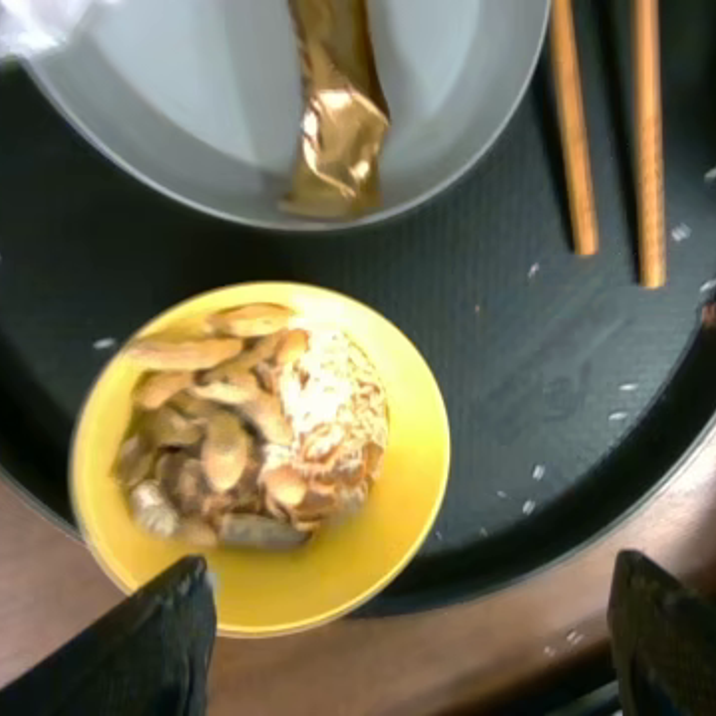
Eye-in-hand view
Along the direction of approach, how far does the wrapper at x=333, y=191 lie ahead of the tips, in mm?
158 mm
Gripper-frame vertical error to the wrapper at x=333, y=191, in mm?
Up 26 mm
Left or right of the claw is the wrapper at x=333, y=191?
Left
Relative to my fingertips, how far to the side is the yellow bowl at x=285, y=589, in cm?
Left 4.8 cm
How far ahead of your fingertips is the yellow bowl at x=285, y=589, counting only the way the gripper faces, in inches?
4.1 in
